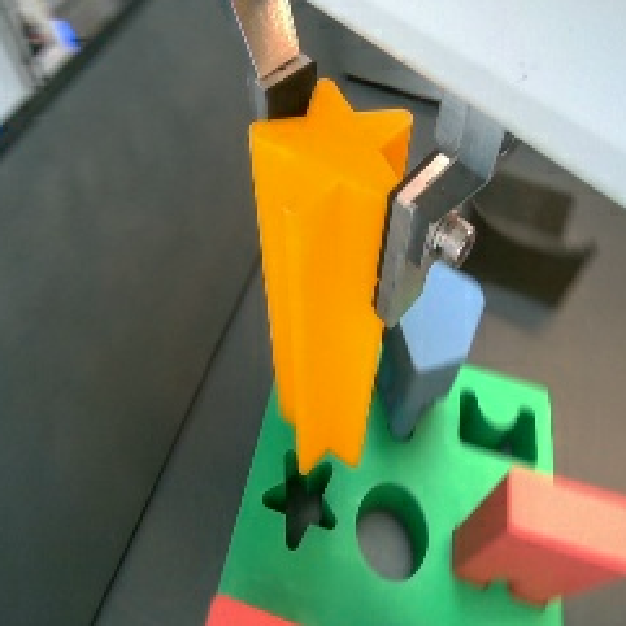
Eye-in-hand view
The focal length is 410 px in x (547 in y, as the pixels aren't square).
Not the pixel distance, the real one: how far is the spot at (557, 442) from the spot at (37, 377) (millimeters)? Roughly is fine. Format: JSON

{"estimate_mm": 445}

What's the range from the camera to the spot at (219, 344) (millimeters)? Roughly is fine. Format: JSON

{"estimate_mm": 422}

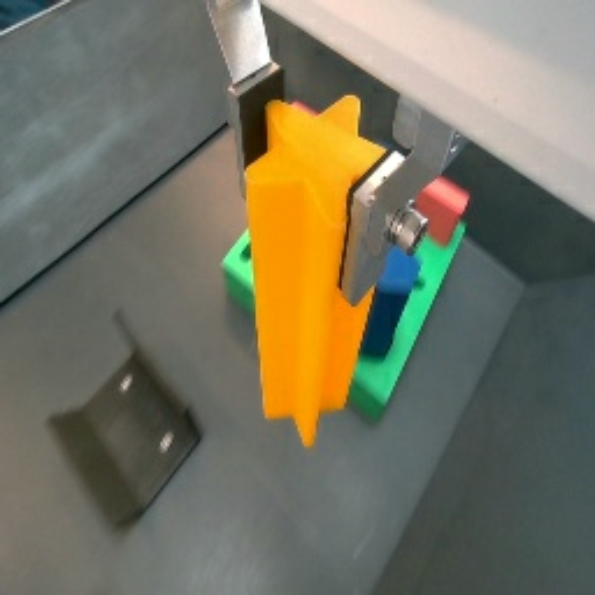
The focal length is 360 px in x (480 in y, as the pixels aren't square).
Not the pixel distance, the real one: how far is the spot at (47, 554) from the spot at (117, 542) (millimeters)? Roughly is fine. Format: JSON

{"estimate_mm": 67}

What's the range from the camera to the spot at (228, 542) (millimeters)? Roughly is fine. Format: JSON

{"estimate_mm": 367}

